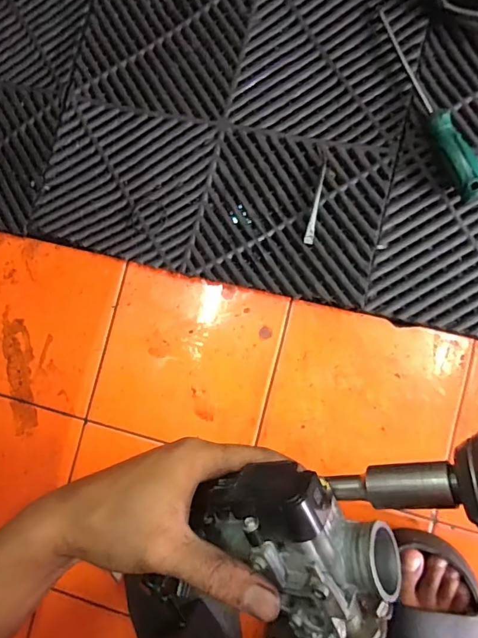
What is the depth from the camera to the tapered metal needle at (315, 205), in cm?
50.9
